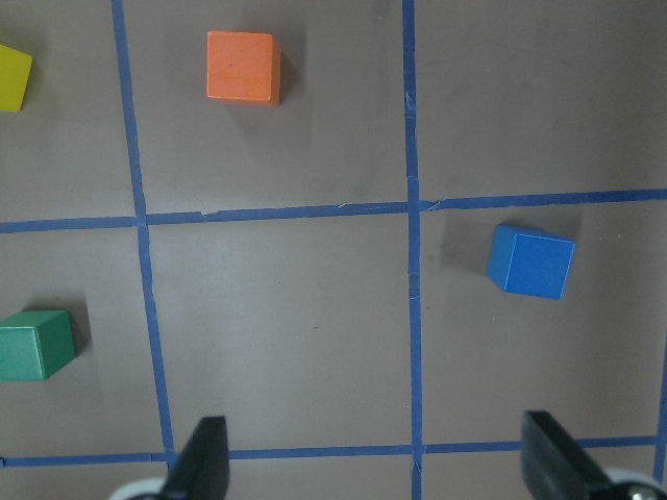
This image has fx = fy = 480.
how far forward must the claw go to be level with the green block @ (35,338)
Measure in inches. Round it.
10 inches

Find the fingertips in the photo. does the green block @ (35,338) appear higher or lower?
Higher

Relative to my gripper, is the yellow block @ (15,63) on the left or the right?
Left

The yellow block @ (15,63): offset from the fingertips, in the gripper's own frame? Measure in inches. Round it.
Left: 11 inches, up: 7 inches and forward: 10 inches

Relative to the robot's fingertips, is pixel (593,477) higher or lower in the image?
Lower

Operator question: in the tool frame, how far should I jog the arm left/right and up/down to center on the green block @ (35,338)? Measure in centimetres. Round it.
Left: 27 centimetres and down: 4 centimetres

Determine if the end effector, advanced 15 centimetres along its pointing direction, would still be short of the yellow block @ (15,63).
Yes

